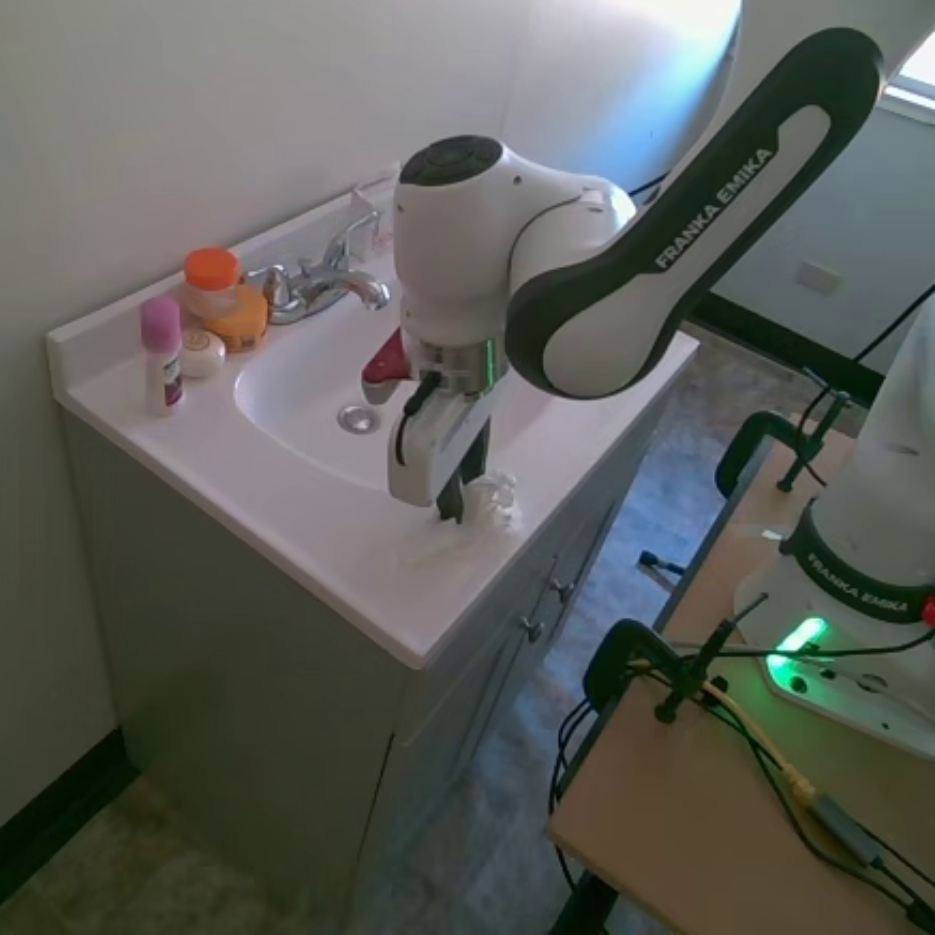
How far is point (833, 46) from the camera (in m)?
0.42
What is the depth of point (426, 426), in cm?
62.8
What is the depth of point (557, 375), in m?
0.52
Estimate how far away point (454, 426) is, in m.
0.67
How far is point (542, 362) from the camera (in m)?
0.52
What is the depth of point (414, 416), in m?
0.62
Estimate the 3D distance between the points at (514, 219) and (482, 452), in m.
0.27
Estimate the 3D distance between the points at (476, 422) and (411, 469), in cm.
9.8
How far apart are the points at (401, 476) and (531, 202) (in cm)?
22.7
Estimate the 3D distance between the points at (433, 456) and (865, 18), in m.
0.38
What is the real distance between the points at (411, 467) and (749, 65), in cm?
34.6
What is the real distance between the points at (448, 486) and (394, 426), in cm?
11.7
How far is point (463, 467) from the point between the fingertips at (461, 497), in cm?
2.9
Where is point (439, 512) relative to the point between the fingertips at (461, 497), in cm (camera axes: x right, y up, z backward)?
-2.2, -1.2, 2.1
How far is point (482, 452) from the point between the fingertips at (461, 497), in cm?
5.0
